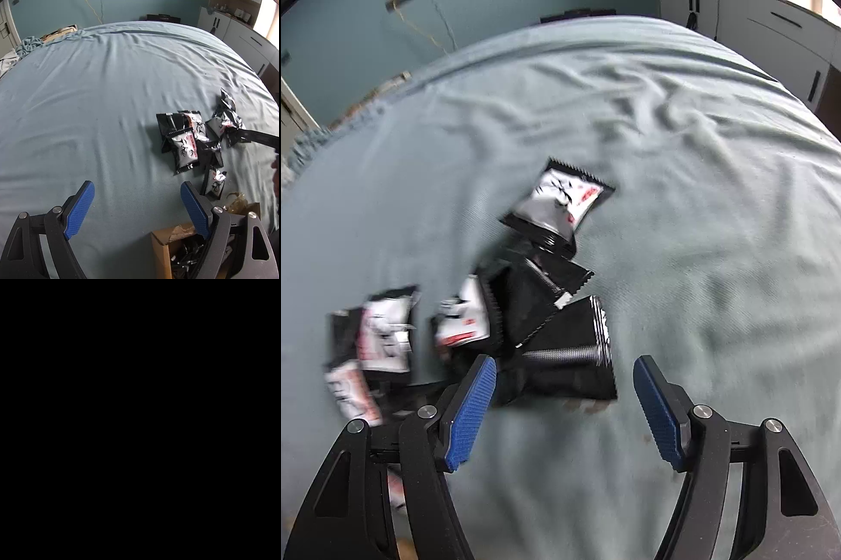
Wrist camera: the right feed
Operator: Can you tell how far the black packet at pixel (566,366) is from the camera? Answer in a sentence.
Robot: I'd say 0.124 m.
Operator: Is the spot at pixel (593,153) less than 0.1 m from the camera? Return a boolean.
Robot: false
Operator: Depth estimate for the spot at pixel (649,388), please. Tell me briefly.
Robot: Somewhere near 0.089 m.
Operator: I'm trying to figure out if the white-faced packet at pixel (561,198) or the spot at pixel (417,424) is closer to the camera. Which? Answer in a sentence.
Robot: The spot at pixel (417,424) sits closer.
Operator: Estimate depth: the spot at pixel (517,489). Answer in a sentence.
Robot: I'd say 0.116 m.
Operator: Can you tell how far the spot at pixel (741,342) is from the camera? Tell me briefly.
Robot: Around 0.123 m.
